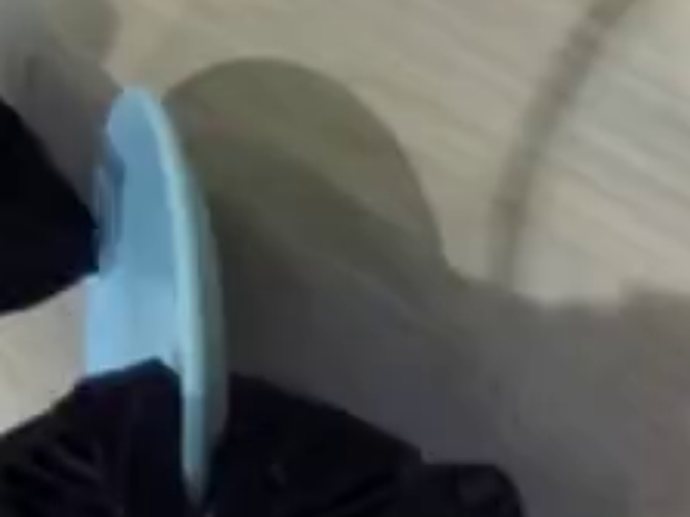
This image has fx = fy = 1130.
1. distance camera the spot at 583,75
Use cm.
Estimated at 20.4 cm.
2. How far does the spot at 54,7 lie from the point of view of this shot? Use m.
Estimated at 0.260 m.
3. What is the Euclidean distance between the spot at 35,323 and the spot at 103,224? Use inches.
About 2.3 in, straight-line.
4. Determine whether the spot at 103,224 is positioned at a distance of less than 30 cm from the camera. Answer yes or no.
Yes.
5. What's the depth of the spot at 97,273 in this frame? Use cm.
Looks like 24.9 cm.
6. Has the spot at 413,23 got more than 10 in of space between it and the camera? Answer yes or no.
No.
